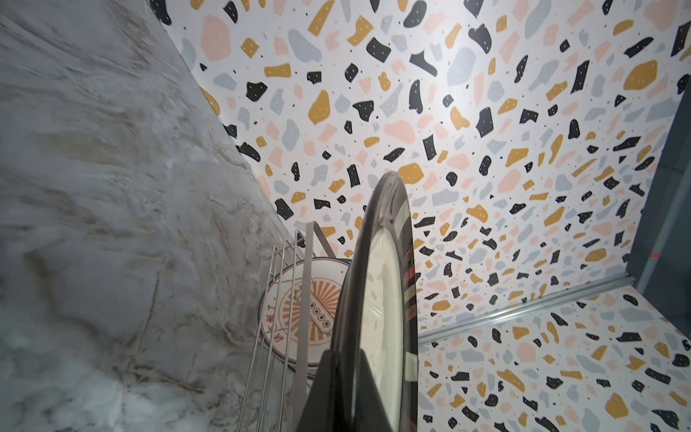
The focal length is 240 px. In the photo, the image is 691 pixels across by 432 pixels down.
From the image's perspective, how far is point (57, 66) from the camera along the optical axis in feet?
0.71

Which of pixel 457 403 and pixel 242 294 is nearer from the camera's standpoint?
pixel 242 294

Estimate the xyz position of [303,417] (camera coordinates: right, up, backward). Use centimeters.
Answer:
(-1.0, -4.6, -6.3)

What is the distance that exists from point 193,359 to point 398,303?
8.69 inches

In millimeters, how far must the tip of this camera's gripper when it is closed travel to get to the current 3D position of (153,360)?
218

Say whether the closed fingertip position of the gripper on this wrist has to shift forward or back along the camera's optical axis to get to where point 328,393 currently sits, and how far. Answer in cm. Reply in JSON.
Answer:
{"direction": "back", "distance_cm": 2.3}

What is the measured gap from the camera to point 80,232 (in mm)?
194

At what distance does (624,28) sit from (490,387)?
2.931ft

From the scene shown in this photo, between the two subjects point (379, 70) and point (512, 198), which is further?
point (512, 198)

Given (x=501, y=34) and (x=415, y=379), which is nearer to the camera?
(x=415, y=379)

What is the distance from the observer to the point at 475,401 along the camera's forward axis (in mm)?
769

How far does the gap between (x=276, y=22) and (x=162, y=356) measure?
490mm

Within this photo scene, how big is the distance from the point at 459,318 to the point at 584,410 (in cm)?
36.9

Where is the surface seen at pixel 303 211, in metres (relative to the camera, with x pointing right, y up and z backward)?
(-0.098, 0.038, -0.631)

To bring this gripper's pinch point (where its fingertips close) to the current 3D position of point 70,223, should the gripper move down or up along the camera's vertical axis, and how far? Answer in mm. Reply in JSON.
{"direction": "up", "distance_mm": 55}

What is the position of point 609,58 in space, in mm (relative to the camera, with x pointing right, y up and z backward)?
(536, 317, -485)

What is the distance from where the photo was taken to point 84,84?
235mm

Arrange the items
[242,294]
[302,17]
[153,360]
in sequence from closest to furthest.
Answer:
[153,360] < [242,294] < [302,17]

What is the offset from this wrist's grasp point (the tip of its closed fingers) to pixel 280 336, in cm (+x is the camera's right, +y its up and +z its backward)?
(-8.5, -9.2, -24.8)

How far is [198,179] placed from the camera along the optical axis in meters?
0.35

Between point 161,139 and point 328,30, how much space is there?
32.9 centimetres

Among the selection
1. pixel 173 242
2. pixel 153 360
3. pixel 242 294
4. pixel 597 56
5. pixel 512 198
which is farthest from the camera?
pixel 512 198

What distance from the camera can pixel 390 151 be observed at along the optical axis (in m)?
0.56

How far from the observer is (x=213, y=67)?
45.0 centimetres

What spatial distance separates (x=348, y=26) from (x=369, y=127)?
171mm

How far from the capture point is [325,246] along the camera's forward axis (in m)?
0.48

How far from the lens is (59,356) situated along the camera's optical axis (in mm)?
163
